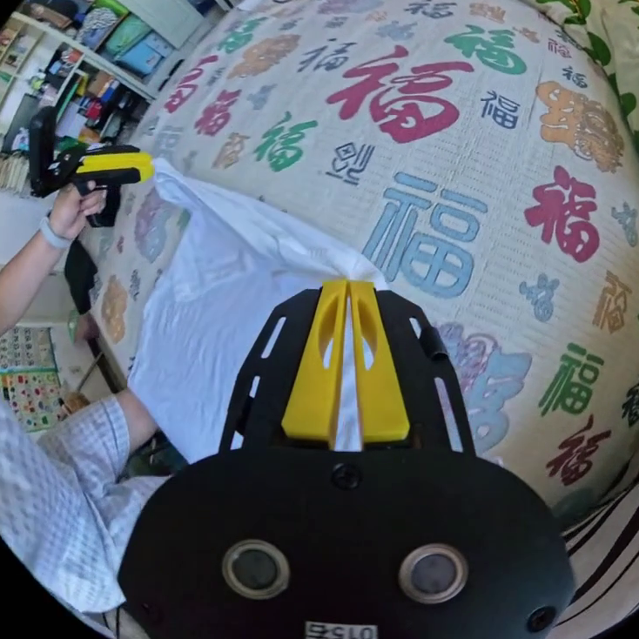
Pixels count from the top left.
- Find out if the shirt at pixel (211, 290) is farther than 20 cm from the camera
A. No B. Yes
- B
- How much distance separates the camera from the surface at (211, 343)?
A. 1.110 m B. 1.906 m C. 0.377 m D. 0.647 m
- C
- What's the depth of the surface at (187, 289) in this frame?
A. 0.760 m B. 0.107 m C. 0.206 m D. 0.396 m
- D
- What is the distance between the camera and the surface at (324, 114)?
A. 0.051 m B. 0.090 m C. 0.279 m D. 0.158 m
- C
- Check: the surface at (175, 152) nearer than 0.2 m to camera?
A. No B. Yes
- A
